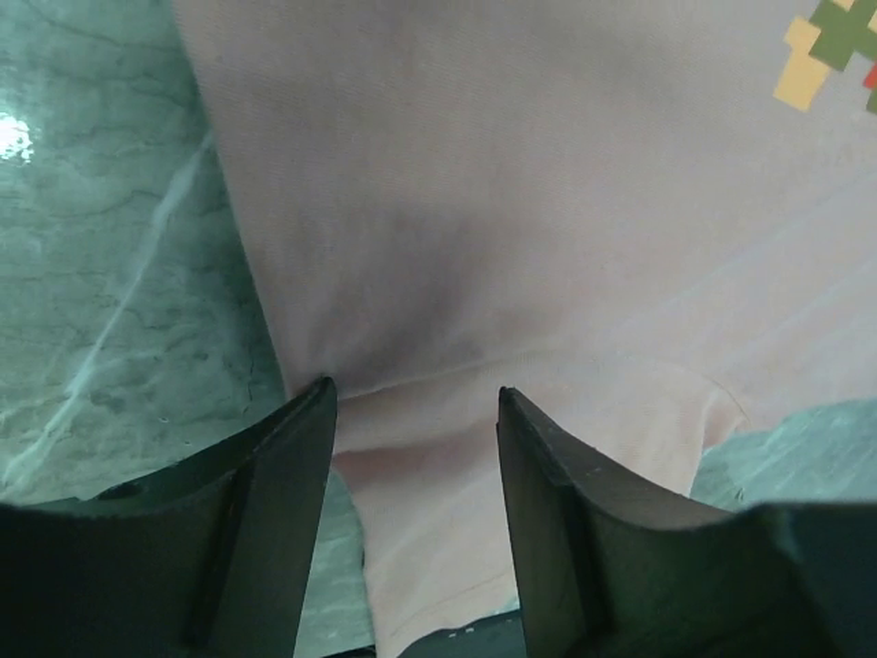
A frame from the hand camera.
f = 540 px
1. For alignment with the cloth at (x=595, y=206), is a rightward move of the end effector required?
Yes.
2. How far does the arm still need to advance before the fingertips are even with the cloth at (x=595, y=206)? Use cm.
5.1 centimetres.
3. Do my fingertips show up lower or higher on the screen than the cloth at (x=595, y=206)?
Lower.
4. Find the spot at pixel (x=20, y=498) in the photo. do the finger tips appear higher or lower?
Higher.
